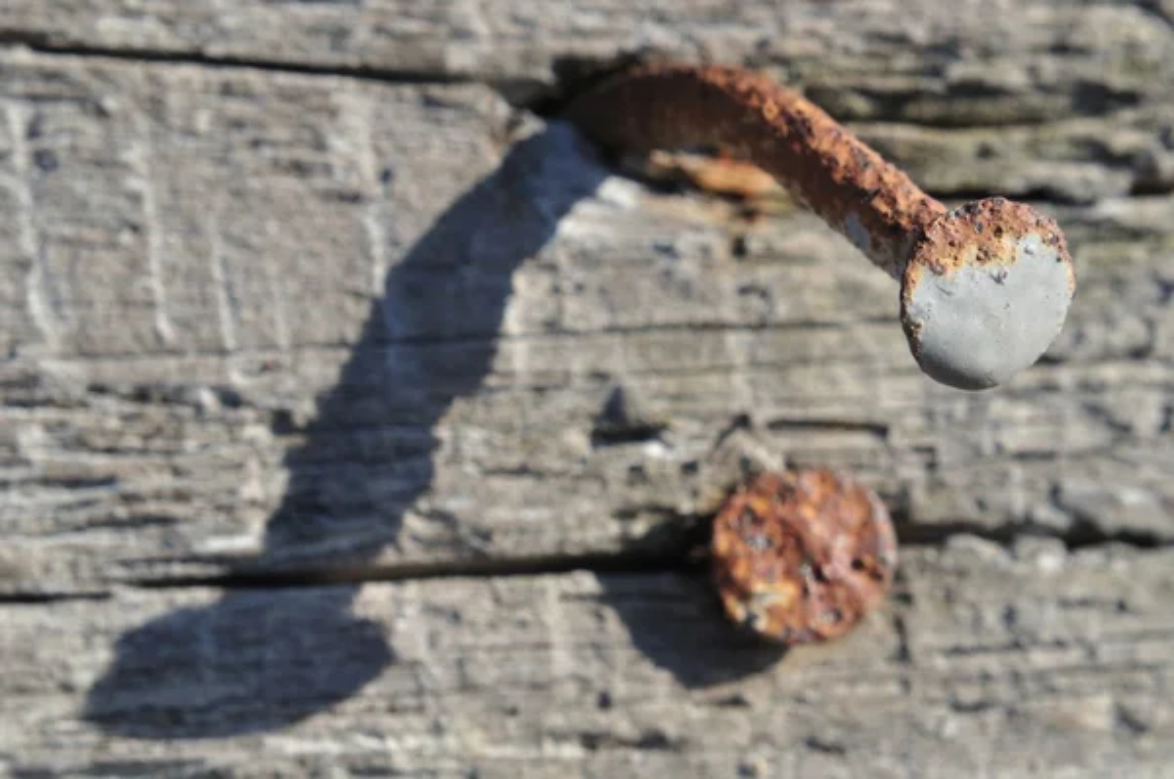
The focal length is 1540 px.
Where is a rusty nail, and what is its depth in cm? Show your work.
Position in the image: (875, 206)
Opposite edges: (625, 73), (1059, 331)
Size in the image = √((1059 - 625)² + (331 - 73)²) = 505 px
Real size ≈ 2.7 cm
Distance = focal length × real size / size in the image = 1540 × 2.7 / 505 = 8.2 cm
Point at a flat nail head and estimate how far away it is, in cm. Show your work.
Position in the image: (985, 292)
Opposite edges: (938, 380), (1032, 208)
Size in the image = √((1032 - 938)² + (380 - 208)²) = 196 px
Real size ≈ 1.0 cm
Distance = focal length × real size / size in the image = 1540 × 1.0 / 196 = 7.9 cm
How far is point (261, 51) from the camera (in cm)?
10.8
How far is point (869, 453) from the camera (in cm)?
11.7
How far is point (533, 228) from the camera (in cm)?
11.2
